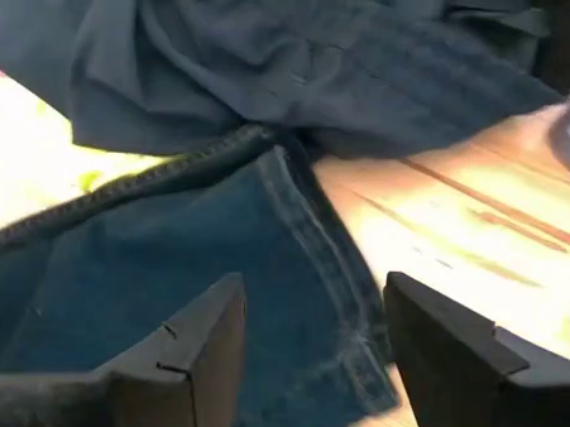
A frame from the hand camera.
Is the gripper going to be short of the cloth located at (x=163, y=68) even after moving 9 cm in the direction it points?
Yes.
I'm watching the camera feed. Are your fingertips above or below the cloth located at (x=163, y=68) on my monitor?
In the image, the fingertips are below the cloth located at (x=163, y=68).
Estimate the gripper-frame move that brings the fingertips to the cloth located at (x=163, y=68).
Move the gripper 8.9 cm left, 5.7 cm up and 18.6 cm forward.
